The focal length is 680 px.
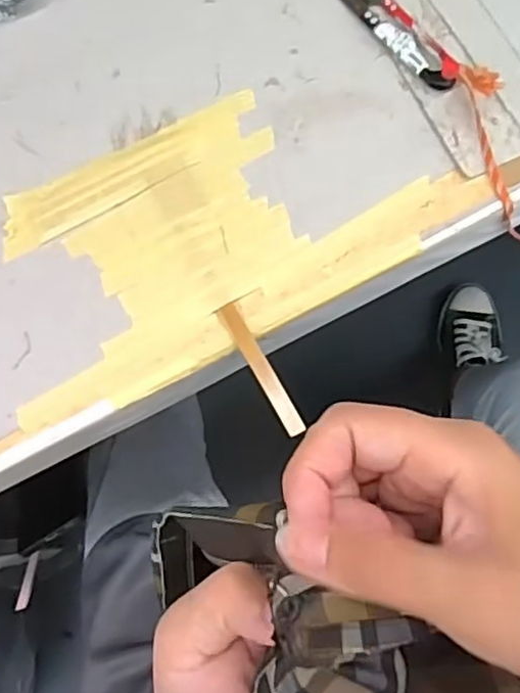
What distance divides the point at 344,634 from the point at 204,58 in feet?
1.107

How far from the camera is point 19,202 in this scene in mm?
386

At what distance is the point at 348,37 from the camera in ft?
1.330

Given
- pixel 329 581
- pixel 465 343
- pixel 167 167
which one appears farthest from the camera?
pixel 465 343

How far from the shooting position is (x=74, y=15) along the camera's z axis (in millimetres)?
417

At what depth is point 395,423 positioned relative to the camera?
0.684ft

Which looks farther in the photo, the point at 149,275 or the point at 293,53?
the point at 293,53

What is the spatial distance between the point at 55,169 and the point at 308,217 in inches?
5.83

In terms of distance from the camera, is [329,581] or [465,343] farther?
[465,343]

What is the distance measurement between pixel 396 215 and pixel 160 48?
0.571 feet

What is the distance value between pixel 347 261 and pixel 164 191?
0.360 feet

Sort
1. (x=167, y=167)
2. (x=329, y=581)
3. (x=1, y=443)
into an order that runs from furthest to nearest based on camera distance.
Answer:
(x=167, y=167) > (x=1, y=443) > (x=329, y=581)

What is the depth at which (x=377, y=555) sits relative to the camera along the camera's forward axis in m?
0.184

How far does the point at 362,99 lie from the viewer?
0.395 meters

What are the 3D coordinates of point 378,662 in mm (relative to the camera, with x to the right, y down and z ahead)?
(36, 96, 202)

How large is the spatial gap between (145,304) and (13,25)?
0.199 metres

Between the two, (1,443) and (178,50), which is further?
(178,50)

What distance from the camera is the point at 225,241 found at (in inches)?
14.79

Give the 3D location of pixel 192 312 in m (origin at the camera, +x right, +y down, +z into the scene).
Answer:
(-0.036, -0.018, 0.366)

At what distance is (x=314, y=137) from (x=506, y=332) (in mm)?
954

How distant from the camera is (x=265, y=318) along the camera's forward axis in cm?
36.7

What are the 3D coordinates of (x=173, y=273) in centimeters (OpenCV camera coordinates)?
(-4.7, -4.0, 37.0)

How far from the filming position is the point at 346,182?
0.383 m
